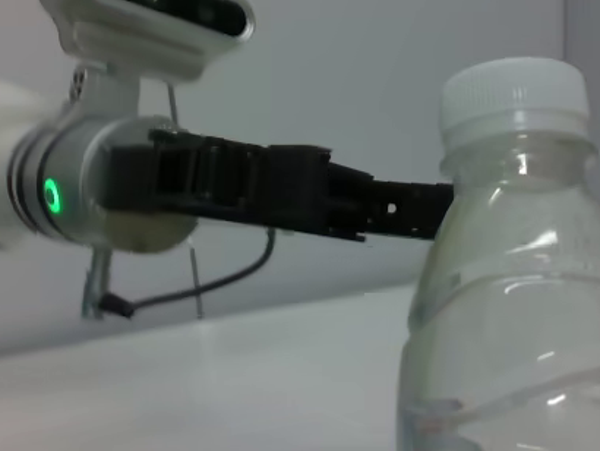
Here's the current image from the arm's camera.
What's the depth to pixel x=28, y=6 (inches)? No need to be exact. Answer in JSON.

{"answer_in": 28}

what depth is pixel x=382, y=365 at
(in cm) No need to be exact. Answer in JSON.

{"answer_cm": 68}

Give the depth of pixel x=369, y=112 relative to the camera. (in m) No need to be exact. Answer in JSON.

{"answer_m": 0.80}

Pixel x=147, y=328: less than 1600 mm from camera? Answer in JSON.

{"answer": true}

